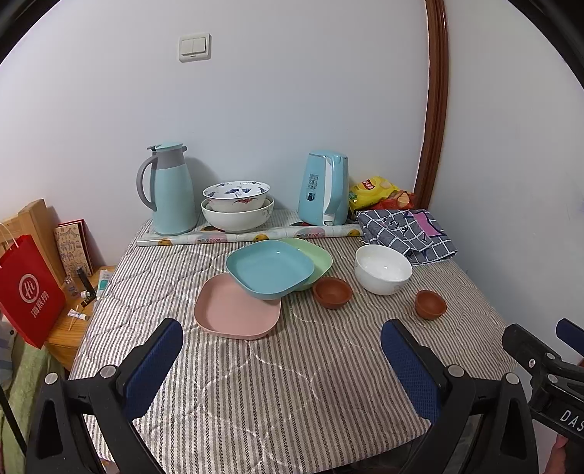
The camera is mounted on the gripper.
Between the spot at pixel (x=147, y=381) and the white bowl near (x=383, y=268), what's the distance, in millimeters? Looks like 488mm.
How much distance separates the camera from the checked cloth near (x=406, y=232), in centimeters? 59.8cm from the camera.
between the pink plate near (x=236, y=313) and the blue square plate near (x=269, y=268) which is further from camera The more distant is the blue square plate.
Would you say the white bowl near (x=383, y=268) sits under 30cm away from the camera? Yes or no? No.
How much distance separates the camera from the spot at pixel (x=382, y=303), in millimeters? Its depth is about 425mm.
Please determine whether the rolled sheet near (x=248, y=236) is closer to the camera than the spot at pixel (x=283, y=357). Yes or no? No.
